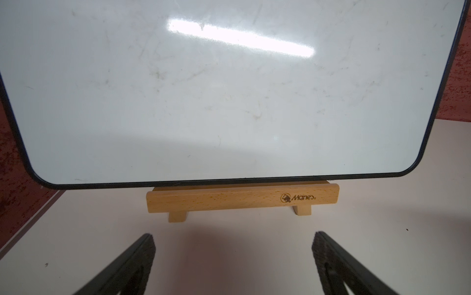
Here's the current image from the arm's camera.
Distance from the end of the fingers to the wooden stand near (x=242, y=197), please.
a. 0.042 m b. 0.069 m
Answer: b.
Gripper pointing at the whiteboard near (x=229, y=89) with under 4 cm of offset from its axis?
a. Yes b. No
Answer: b.
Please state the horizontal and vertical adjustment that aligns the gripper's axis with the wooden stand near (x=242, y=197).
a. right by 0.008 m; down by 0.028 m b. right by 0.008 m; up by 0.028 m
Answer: a.
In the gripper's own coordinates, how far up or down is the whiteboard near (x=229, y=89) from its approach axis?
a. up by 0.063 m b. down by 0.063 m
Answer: a.
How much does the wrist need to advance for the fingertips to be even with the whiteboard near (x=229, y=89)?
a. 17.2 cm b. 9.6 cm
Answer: b.
